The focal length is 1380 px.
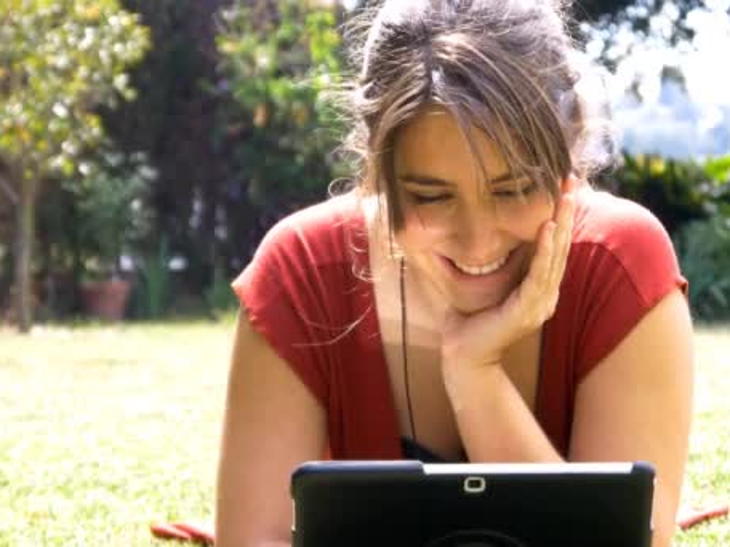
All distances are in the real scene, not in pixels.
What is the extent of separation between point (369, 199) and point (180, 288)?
13945 millimetres

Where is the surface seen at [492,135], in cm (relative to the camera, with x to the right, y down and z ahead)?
(16, -18, 174)

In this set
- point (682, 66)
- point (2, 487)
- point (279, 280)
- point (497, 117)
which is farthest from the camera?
point (682, 66)

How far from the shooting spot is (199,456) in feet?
15.2

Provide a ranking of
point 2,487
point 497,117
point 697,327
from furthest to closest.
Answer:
point 697,327 → point 2,487 → point 497,117

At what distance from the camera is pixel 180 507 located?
371 centimetres

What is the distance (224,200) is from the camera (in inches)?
627

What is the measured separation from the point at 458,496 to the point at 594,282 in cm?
68

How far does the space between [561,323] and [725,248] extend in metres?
10.6

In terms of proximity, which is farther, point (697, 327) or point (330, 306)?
point (697, 327)

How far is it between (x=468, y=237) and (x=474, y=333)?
0.51 feet

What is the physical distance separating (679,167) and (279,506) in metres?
11.9

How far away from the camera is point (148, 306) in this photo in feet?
47.8

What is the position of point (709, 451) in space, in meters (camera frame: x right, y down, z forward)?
(1.10, 0.57, 4.40)

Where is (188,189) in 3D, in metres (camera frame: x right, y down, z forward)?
(-2.02, -0.96, 15.86)

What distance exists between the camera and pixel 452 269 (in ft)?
6.44

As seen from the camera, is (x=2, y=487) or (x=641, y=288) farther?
(x=2, y=487)

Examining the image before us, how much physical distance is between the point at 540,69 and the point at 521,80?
52 mm

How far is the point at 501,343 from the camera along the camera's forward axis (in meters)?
1.94

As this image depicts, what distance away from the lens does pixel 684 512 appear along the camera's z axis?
3.18 meters

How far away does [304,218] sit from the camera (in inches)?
88.5

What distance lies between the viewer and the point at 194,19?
1540cm

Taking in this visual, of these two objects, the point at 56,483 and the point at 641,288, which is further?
the point at 56,483
